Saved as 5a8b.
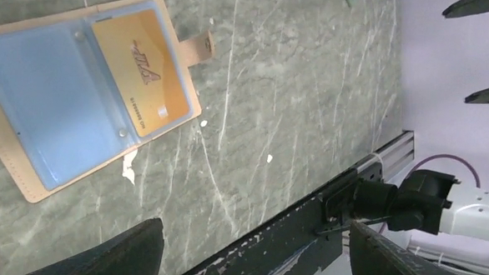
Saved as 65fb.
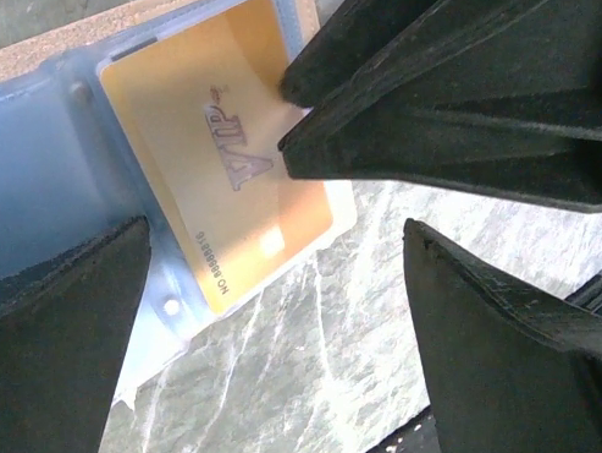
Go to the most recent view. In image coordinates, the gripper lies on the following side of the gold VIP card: right.
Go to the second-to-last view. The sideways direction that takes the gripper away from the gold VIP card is right.
